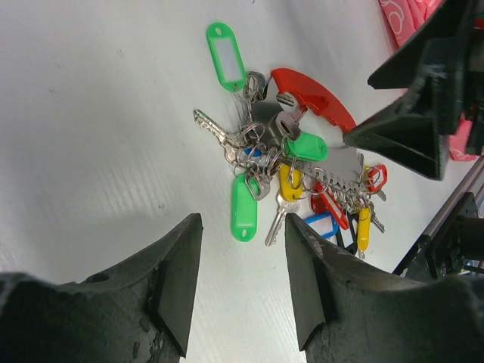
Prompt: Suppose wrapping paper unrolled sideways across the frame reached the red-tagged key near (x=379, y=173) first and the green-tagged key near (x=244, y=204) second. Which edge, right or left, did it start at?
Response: right

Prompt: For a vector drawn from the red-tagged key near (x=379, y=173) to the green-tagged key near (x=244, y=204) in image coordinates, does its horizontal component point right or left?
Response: left

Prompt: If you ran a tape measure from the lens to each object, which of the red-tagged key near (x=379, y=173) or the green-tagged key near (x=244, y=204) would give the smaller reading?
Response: the green-tagged key

